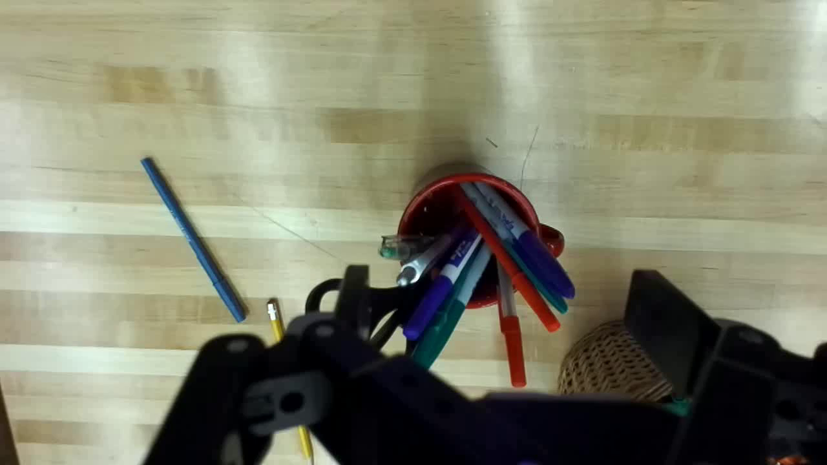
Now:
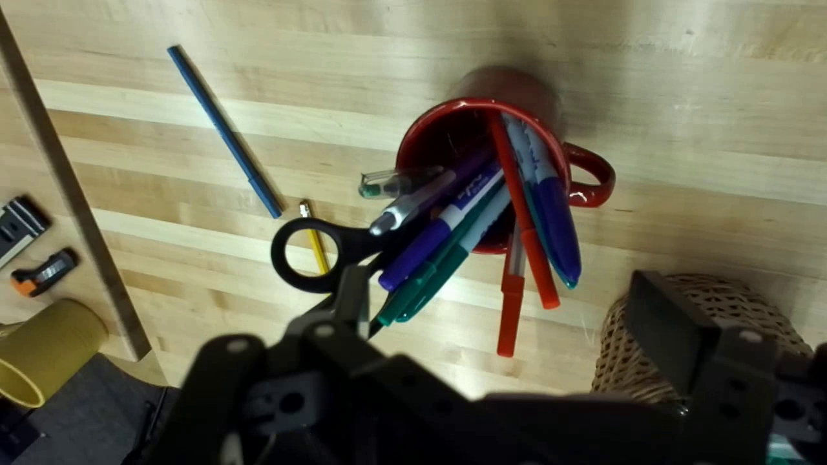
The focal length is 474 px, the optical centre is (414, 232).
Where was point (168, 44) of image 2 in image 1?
[141, 156]
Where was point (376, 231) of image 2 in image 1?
[403, 282]
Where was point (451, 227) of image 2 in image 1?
[452, 282]
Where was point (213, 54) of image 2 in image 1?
[189, 165]
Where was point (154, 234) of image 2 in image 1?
[76, 365]
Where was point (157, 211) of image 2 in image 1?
[86, 335]
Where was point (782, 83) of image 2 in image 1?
[649, 166]
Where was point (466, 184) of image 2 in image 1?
[455, 248]
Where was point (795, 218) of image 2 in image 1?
[678, 262]
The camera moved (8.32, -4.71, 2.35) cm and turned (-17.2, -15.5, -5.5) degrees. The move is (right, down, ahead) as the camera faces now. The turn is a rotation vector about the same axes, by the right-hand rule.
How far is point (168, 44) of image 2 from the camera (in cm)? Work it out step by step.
In image 1: (141, 156)
Lens distortion: small
With the camera's turn undone = (141, 156) rotated by (17.2, 15.5, 5.5) degrees = (289, -6)
Parallax in x = 289 - 168 = 121 px
Pixels from centre = 289 - 414 = -125 px
Depth = (focal length * move right - pixels from centre * move ahead) / parallax = (474 * 8.32 - (-125) * 2.35) / 121 = (3943.68 - (-293.75)) / 121 = 4237.43 / 121 = 35.0 cm
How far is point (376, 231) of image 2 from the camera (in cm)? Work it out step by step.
In image 1: (403, 282)
Lens distortion: small
With the camera's turn undone = (403, 282) rotated by (17.2, 15.5, 5.5) degrees = (537, 142)
Parallax in x = 537 - 376 = 161 px
Pixels from centre = 537 - 414 = 123 px
Depth = (focal length * move right - pixels from centre * move ahead) / parallax = (474 * 8.32 - 123 * 2.35) / 161 = (3943.68 - 289.05) / 161 = 3654.63 / 161 = 22.7 cm
